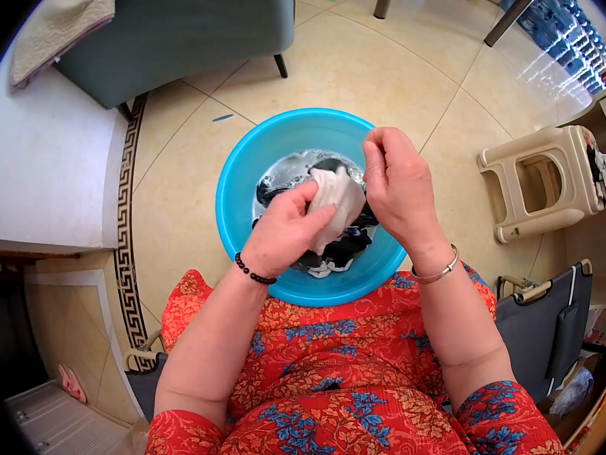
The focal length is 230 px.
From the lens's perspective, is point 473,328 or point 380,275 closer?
point 473,328

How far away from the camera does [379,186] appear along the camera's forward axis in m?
0.207

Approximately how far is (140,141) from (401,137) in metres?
1.039

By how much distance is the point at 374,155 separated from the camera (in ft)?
0.708

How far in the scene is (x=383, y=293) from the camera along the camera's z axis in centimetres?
37.2

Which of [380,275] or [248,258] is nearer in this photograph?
[248,258]

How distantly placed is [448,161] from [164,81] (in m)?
1.307

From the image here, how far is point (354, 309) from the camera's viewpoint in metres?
0.388

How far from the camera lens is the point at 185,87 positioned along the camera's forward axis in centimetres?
81.3

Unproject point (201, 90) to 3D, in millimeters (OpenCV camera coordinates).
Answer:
(-441, -581, 804)

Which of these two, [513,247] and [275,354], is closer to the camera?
[275,354]

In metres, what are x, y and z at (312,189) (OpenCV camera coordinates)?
(0.010, -0.041, 0.249)

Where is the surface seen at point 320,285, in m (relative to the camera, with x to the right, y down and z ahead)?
(0.035, 0.117, 0.463)

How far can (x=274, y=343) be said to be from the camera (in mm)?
356

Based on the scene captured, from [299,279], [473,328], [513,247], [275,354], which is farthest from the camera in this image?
[513,247]

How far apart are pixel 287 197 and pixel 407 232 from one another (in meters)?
0.124

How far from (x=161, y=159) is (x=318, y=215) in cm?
82.8

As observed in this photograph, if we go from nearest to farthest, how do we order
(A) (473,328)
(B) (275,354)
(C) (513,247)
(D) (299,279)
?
(A) (473,328) < (B) (275,354) < (D) (299,279) < (C) (513,247)

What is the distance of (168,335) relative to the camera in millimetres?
269

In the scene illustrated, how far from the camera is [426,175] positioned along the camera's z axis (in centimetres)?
19.2

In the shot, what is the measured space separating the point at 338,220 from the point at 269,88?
2.511ft

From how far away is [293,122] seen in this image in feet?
1.369

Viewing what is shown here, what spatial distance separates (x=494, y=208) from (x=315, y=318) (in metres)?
0.839
